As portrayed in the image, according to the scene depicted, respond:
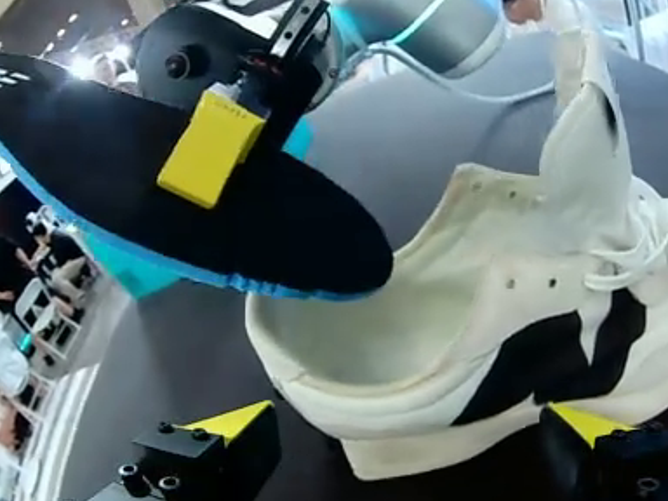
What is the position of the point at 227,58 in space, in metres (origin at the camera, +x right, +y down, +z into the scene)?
(-0.063, -0.104, 0.178)

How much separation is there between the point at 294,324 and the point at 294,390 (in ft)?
0.09

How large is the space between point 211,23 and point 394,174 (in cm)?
31.0

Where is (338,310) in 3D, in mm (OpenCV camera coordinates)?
(2, 27, 168)

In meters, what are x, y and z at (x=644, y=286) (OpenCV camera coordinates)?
(0.128, 0.014, 0.113)

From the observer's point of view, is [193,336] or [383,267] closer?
[383,267]

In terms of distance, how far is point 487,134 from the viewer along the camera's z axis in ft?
1.37

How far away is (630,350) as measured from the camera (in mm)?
115

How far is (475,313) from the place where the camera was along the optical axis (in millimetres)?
117

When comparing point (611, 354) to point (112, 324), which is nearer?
point (611, 354)

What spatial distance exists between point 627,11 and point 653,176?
3869 mm

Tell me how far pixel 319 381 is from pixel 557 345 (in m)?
0.10

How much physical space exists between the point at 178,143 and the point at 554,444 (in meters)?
0.15

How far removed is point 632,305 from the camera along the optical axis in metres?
0.12

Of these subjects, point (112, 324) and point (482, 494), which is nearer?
point (482, 494)

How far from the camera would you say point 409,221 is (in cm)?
35.2

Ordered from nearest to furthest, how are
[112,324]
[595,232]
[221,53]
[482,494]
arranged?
1. [595,232]
2. [482,494]
3. [221,53]
4. [112,324]

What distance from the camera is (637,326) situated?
11.4 centimetres

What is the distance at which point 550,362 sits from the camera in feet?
0.40

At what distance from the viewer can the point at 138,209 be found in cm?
9.5

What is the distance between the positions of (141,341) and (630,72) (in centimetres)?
84.2

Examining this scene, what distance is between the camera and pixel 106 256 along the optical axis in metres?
0.50

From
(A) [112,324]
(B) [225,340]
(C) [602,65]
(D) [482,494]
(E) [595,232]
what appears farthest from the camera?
(A) [112,324]
